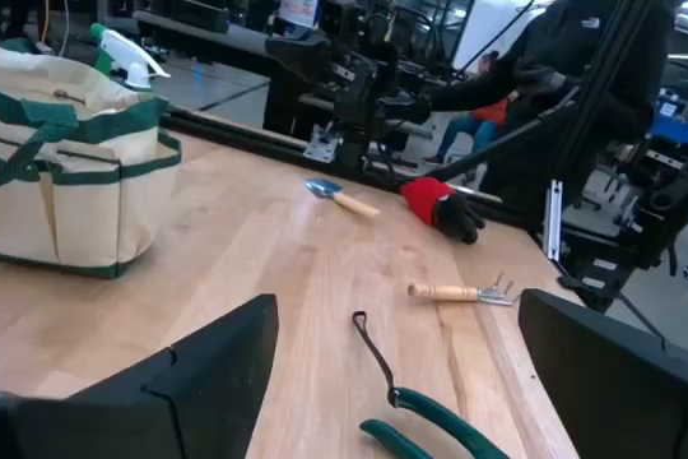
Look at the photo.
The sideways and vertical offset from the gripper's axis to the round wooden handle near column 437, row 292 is 3.0 inches to the right and 6.3 inches down.
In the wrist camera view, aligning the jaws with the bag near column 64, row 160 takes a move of 7.9 inches to the left and 0.4 inches up.
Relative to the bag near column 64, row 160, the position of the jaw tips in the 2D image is lower.
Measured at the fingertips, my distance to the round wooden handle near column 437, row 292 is 14.0 inches.
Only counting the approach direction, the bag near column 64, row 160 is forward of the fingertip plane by 6.6 inches.
